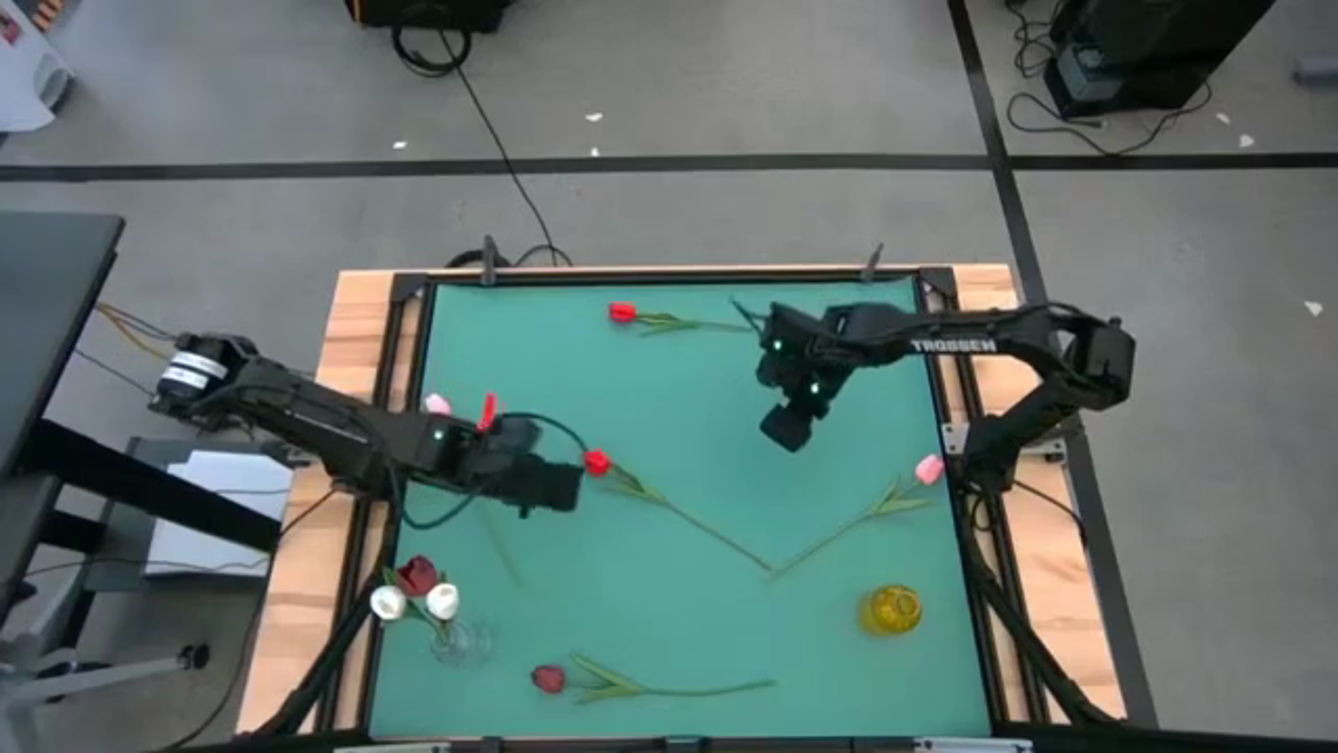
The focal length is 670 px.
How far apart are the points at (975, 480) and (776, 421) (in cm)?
31.6
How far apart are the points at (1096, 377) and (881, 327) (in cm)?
22.3
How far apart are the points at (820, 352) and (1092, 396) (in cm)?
29.2
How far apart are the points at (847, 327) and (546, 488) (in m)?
0.429
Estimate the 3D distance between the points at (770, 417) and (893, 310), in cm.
21.3
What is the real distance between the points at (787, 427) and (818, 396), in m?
0.066
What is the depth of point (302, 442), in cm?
81.9
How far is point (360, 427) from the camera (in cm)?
71.5
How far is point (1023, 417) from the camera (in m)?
0.815
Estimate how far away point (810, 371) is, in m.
0.899
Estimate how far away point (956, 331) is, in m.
0.733
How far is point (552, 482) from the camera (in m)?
0.855
